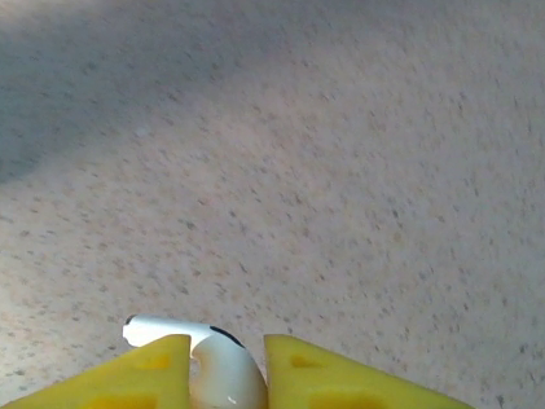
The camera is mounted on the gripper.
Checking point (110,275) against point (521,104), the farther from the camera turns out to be point (521,104).
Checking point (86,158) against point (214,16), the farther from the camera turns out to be point (214,16).
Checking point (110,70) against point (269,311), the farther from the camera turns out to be point (110,70).
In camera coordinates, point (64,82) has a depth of 32.8 centimeters.
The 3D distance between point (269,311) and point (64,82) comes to 20.3 centimeters.
